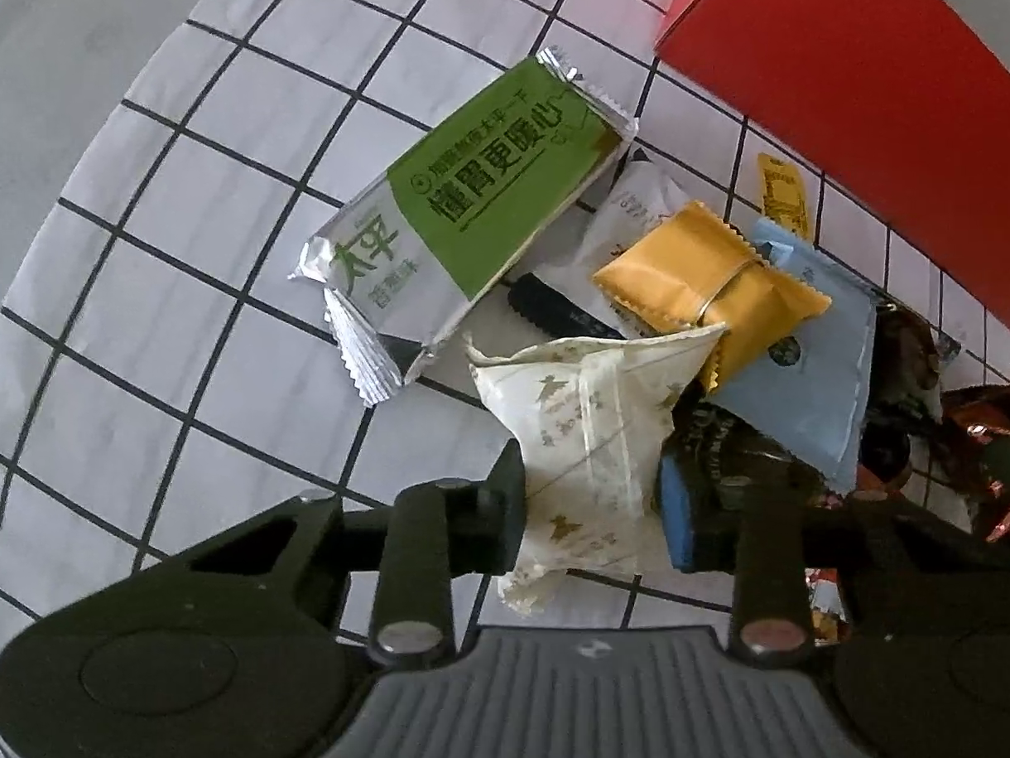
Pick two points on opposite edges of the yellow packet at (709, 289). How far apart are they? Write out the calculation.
Physical span ≈ 4.7 cm
Edge pixels: (650, 232), (767, 346)
Span in pixels = √((767 − 650)² + (346 − 232)²) = 163 px
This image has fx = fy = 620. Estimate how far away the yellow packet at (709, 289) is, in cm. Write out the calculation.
Depth = focal length × physical span ÷ span in pixels = 620 × 4.7 ÷ 163 = 17.9 cm
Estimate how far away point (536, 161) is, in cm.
18.3
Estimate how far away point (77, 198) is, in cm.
13.7
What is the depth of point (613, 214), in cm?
19.8
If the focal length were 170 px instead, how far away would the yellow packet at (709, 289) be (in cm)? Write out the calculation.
Depth = focal length × physical span ÷ span in pixels = 170 × 4.7 ÷ 163 = 4.9 cm
